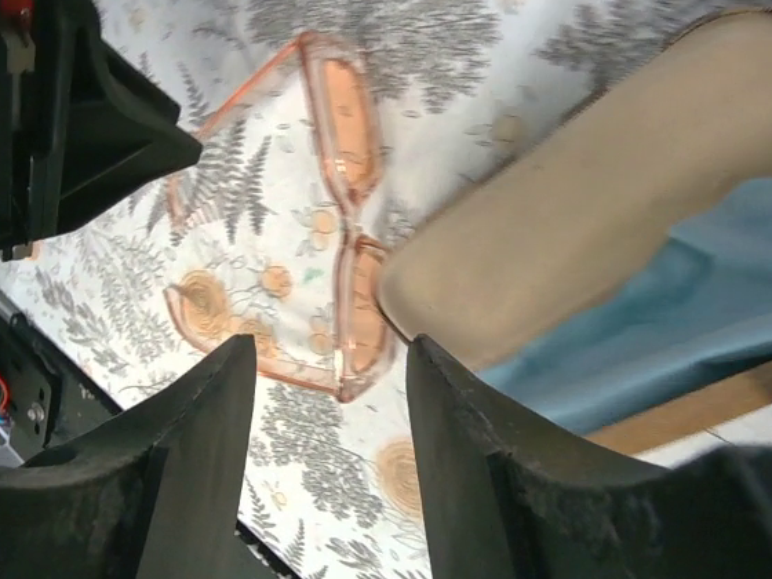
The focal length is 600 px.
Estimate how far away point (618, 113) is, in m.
0.191
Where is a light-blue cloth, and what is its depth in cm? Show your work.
Location: (771, 275)
Edge pixels: (666, 245), (719, 378)
Size in pixels = √((719 - 666)² + (378 - 245)²) = 143 px
Actual size ≈ 4.5 cm
Distance = focal length × actual size / size in pixels = 600 × 4.5 / 143 = 18.9 cm
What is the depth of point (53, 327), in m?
0.431
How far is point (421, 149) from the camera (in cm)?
24.4
